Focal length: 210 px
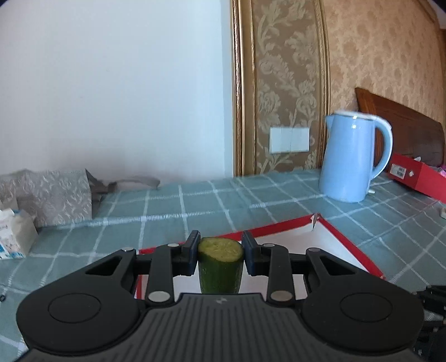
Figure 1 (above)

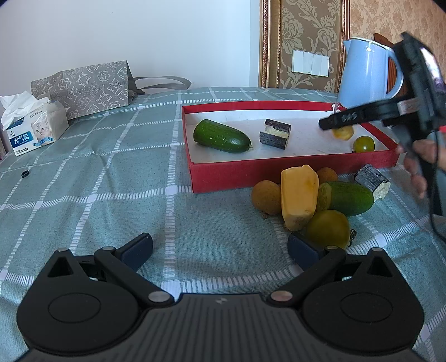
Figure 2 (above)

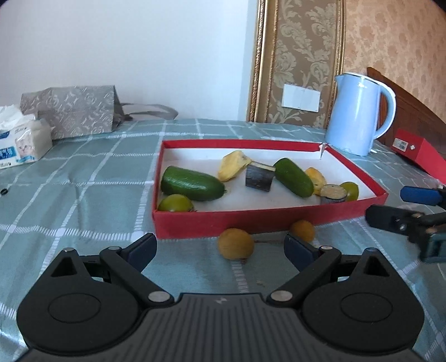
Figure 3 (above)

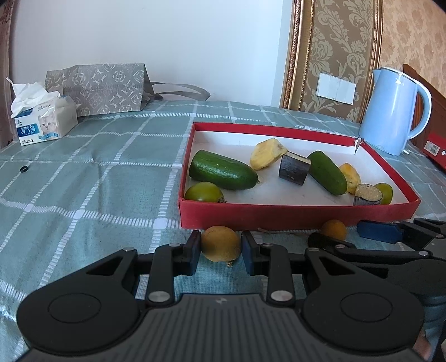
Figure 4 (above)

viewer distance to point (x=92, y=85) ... 38.7 centimetres.
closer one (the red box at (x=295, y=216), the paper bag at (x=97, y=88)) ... The red box.
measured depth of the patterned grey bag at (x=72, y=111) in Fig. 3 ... 38.7 centimetres.
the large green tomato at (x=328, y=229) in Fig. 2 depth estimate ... 13.1 centimetres.
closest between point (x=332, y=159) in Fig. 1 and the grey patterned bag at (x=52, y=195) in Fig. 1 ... The grey patterned bag at (x=52, y=195) in Fig. 1.
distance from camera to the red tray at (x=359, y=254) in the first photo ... 25.5 centimetres.
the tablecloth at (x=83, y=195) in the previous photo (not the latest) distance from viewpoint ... 23.1 centimetres.
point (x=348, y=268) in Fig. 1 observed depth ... 7.2 centimetres.
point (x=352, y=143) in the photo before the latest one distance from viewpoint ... 49.4 centimetres.
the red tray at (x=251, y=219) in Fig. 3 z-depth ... 18.8 centimetres.
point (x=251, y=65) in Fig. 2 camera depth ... 70.0 centimetres.
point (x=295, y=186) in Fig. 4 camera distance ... 24.5 centimetres.
